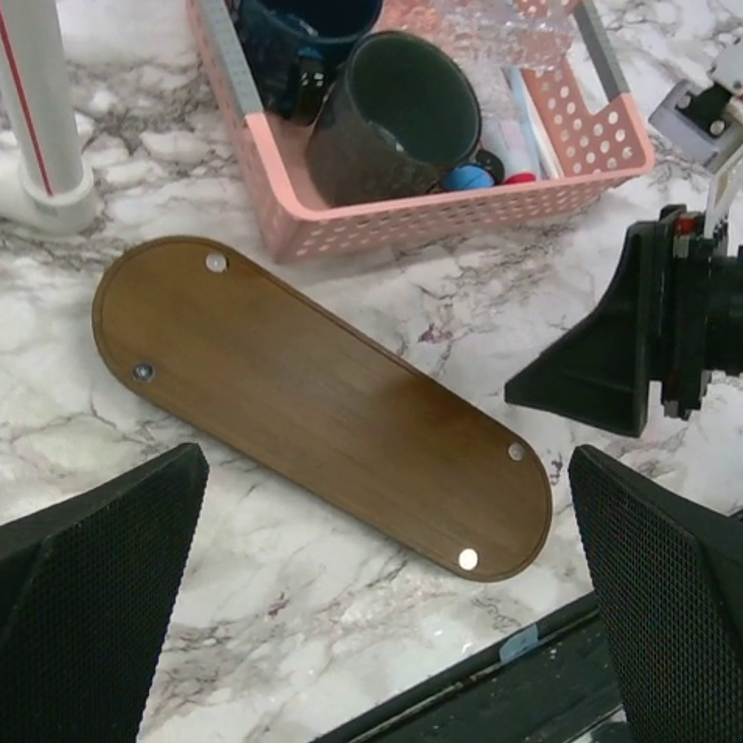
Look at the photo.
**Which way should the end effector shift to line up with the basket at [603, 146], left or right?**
right

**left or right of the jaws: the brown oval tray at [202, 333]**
left

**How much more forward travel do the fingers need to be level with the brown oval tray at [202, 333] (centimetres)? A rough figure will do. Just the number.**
16

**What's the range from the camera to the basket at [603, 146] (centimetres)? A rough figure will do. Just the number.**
48

